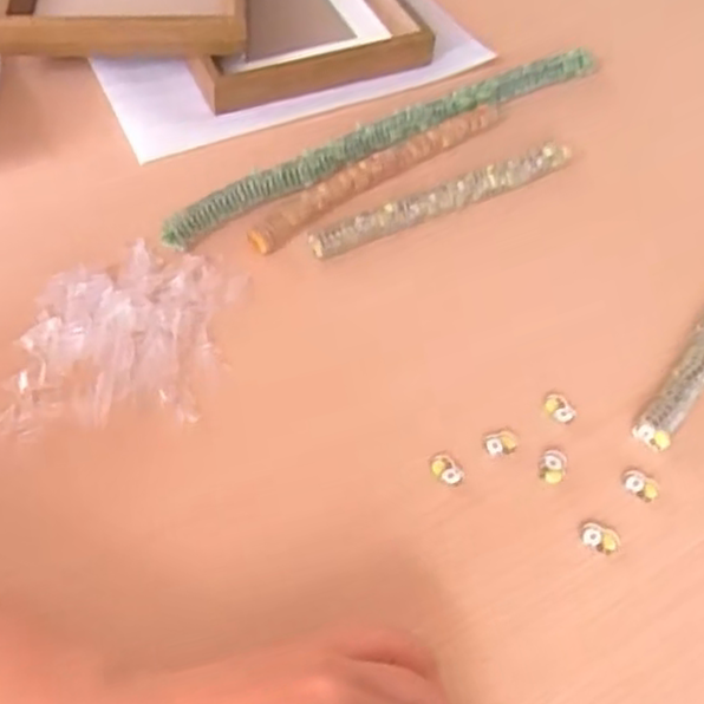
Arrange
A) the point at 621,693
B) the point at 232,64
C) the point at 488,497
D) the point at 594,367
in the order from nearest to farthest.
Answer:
the point at 621,693 → the point at 488,497 → the point at 594,367 → the point at 232,64

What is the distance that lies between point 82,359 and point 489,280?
0.210 meters

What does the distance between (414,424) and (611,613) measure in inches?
4.47

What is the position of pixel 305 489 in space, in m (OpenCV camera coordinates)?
(-0.020, 0.059, 0.363)

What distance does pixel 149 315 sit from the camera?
40.4 centimetres

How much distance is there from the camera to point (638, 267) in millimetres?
470

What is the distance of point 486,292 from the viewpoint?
44.1 centimetres

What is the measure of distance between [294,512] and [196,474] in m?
0.046

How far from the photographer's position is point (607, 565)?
359mm

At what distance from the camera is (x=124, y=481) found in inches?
14.14

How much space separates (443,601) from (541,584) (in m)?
0.043

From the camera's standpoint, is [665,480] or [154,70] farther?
[154,70]

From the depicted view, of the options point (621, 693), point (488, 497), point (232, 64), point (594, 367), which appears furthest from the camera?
point (232, 64)

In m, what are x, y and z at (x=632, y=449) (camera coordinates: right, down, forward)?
(0.127, 0.044, 0.392)

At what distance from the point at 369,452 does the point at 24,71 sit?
31.8 centimetres

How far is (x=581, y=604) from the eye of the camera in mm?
349

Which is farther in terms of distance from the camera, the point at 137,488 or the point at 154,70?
the point at 154,70

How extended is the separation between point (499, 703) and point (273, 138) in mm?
334

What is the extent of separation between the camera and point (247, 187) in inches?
17.93

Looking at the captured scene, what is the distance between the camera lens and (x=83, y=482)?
1.170 ft

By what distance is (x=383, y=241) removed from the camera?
45.4 cm

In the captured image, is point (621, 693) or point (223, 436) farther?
point (223, 436)

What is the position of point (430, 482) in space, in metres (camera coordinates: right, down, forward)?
(0.034, 0.057, 0.374)
